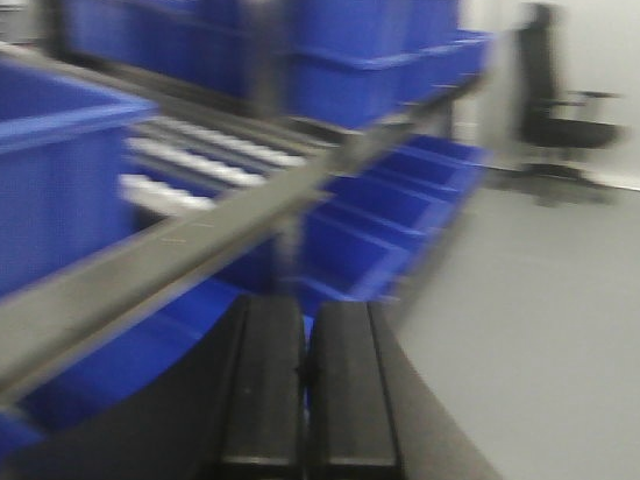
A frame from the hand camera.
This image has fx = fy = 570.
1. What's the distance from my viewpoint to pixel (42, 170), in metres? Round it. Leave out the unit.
0.5
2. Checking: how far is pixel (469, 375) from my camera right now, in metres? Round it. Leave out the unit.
2.0
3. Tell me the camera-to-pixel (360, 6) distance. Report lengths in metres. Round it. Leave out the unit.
1.0
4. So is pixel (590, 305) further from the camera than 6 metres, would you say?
no
